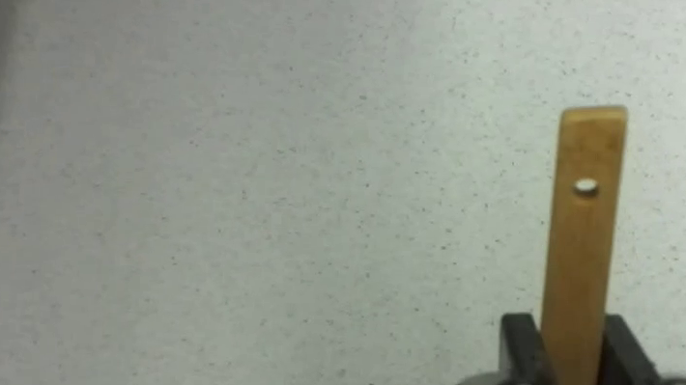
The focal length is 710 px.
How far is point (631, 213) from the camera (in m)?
0.36
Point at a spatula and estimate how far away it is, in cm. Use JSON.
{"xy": [584, 239], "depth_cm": 14.6}
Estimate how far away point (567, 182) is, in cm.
14.3
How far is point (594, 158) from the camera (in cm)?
14.1
